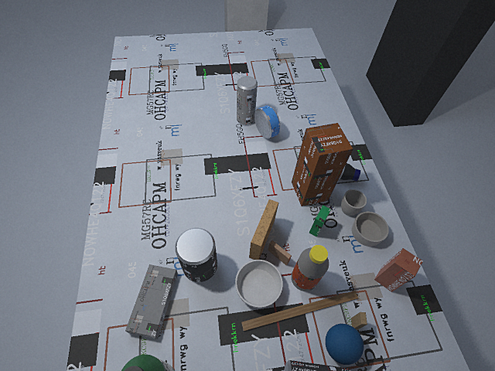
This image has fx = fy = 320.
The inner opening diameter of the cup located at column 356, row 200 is 2 in.
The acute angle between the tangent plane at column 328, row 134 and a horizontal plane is 0 deg.
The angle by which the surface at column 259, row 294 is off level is 0 deg.
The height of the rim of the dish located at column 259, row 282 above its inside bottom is 1 in.
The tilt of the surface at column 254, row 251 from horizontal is 90 deg.
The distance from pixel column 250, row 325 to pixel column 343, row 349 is 7 in.
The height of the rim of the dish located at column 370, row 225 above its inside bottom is 1 in.
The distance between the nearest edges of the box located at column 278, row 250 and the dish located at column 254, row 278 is 1 in.
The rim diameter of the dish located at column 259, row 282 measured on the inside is 3 in.
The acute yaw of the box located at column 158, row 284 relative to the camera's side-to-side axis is 80 deg.
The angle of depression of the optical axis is 56 deg.
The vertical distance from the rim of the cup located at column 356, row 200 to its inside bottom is 2 in.
